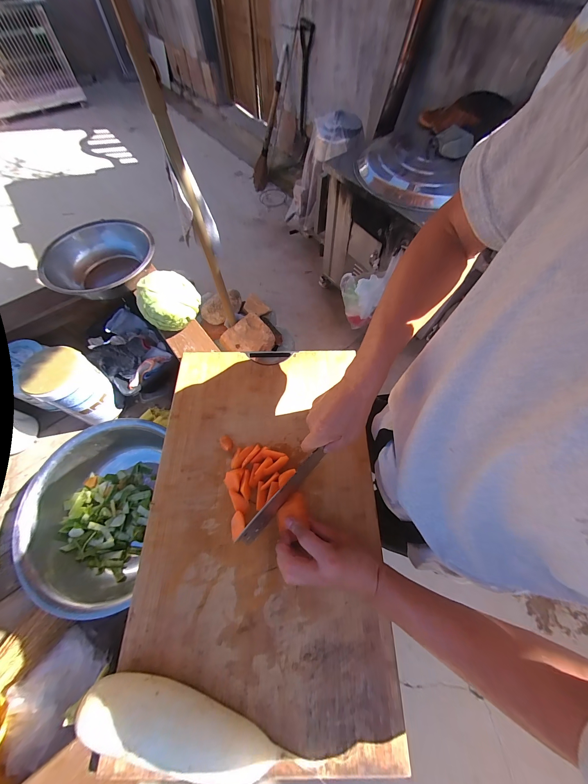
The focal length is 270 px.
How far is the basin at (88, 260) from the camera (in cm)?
64.3
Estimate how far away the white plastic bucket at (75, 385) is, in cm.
64.1
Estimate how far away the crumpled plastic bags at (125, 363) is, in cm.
72.5
